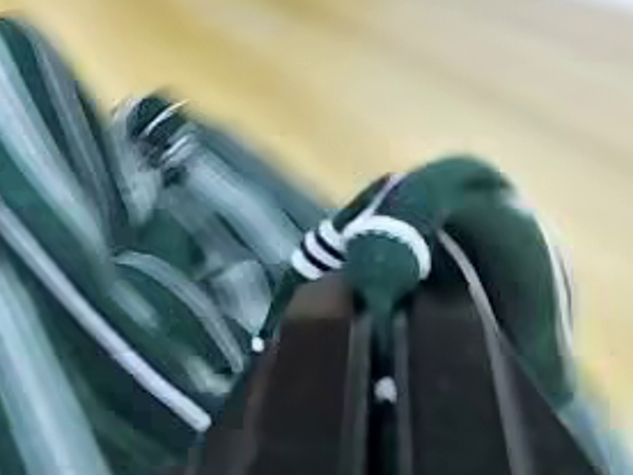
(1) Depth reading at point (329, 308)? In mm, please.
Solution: Approx. 78 mm.
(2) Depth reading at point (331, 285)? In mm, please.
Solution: Approx. 82 mm.
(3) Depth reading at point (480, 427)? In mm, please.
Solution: Approx. 63 mm.
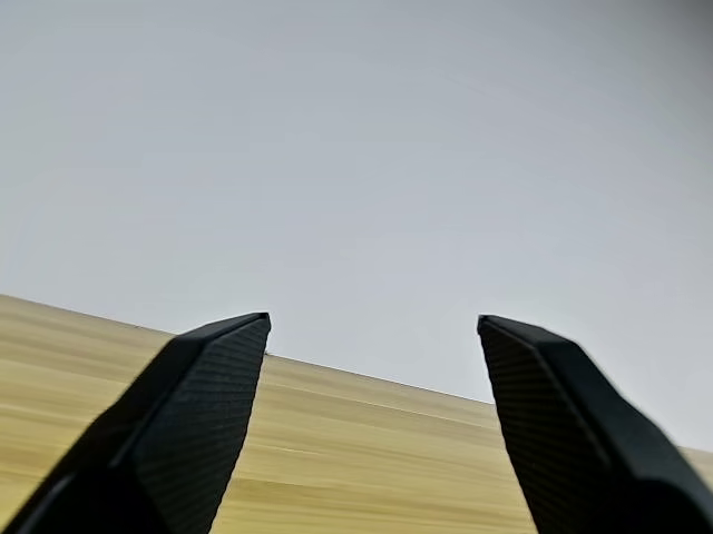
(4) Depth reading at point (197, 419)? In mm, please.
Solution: Approx. 64 mm.
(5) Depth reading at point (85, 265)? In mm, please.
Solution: Approx. 553 mm.
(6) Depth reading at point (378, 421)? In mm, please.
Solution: Approx. 539 mm.
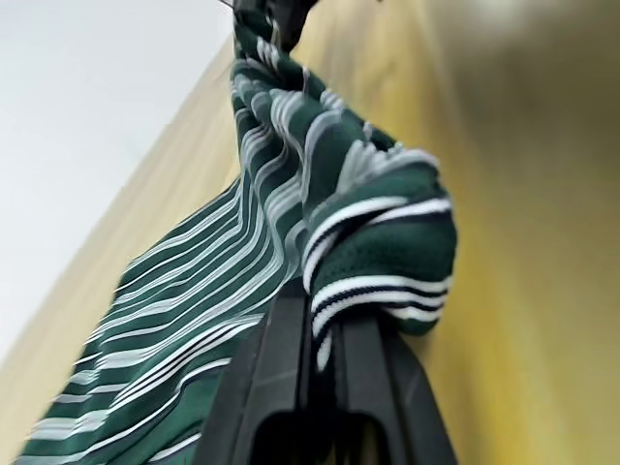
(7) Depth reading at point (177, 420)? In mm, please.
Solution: Approx. 139 mm.
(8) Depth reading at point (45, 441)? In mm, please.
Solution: Approx. 193 mm.
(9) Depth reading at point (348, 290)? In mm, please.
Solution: Approx. 63 mm.
